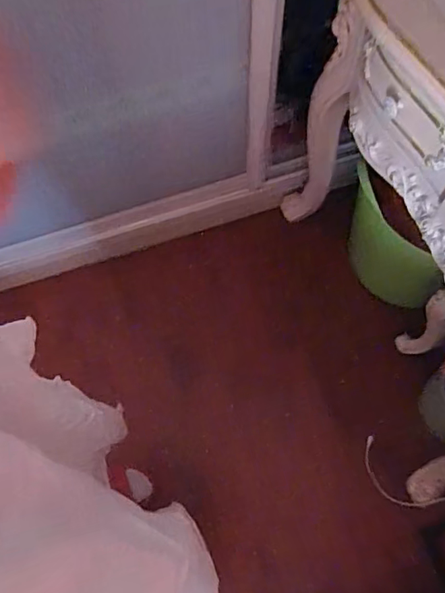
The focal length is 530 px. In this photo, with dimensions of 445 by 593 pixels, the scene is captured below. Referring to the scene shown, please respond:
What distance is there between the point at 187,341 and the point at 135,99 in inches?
25.50

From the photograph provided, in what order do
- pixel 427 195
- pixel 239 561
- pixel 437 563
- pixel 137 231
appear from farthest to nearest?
pixel 137 231 → pixel 239 561 → pixel 437 563 → pixel 427 195

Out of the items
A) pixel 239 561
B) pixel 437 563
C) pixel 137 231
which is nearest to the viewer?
pixel 437 563

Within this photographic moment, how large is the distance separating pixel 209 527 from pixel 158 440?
0.839ft

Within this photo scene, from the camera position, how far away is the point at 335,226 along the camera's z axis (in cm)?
136.1

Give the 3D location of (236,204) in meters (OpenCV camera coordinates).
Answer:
(0.037, -0.226, 1.350)

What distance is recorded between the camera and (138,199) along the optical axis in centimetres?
121.1

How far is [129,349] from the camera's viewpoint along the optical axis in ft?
4.618

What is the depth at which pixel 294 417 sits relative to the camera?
4.410 feet

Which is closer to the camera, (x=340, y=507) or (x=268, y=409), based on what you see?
(x=340, y=507)

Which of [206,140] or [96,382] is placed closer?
[206,140]

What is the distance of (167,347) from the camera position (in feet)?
4.674

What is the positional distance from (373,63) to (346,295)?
0.652 meters

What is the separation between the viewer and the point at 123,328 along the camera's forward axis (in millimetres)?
1414

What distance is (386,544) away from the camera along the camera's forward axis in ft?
3.666

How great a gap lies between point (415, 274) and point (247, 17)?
65.8cm

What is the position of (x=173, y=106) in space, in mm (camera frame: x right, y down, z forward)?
(-90, -349, 1022)

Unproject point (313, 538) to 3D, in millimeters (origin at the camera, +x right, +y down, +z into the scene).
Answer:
(211, 562, 1181)

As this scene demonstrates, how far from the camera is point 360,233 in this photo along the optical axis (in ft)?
4.281

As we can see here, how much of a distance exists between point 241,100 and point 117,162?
10.99 inches

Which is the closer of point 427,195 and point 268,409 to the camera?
point 427,195

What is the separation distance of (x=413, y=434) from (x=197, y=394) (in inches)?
21.93

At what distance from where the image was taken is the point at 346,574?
1.110 meters
